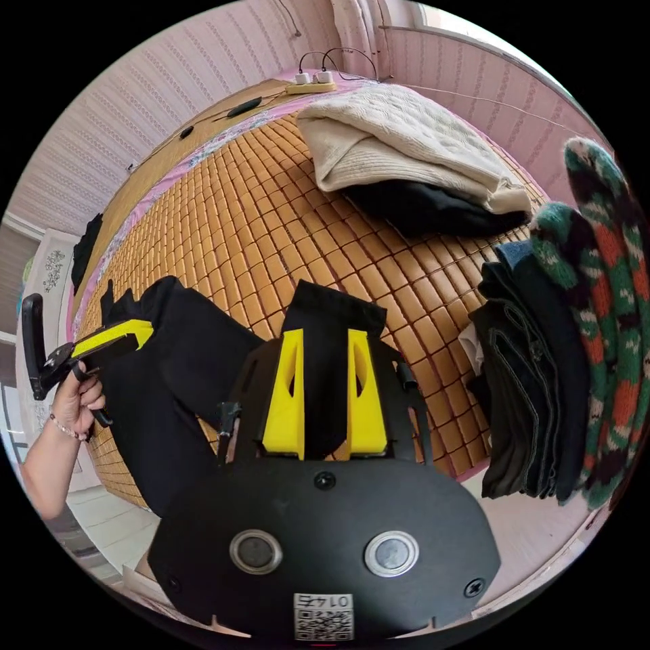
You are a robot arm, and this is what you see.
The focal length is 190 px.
Prompt: Give me the range from the camera to the spot at [372, 423]. Answer in a sentence.
Response: That's 6.4 cm.

Prompt: Give an estimate of the distance between the spot at [302, 279] and the spot at [282, 465]. Tell me briefly.
Response: Around 18.9 cm.

Prompt: i need the depth for the spot at [315, 479]
Tell me briefly.
Response: Around 4.4 cm.

Prompt: Say the depth of the spot at [282, 465]. Tell me briefly.
Response: About 4.7 cm from the camera.

Prompt: the spot at [339, 438] further than 13 cm from cam
Response: yes

